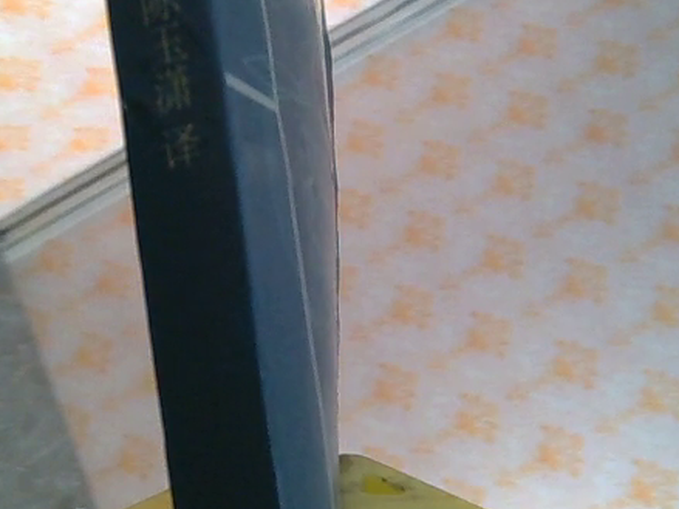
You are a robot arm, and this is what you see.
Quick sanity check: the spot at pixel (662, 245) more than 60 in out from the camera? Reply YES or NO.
NO
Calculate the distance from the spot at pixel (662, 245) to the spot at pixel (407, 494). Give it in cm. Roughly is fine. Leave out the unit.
69
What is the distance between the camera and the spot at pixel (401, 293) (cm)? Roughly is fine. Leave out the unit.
70
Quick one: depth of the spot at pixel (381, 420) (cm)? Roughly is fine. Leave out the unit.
67
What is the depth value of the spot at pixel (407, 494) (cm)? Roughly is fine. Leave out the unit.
8
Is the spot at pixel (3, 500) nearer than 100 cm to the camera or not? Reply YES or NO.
YES
